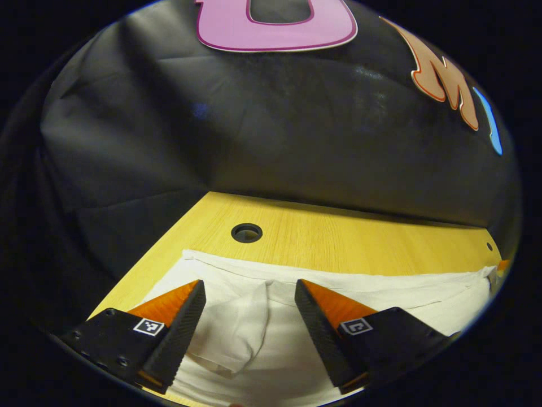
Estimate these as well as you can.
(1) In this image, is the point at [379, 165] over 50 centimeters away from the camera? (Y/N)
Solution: N
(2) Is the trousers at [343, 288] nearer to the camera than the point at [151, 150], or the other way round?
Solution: The trousers at [343, 288] is the nearer one.
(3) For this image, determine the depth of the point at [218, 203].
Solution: Close to 37.5 centimeters.
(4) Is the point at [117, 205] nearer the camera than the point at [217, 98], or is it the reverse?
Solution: The closer one is the point at [217, 98].
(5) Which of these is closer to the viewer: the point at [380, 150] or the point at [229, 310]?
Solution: The point at [229, 310] is closer to the camera.
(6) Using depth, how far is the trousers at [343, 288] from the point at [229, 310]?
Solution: approx 14.1 centimeters
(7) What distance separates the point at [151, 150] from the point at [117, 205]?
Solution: The distance is about 17.9 centimeters.
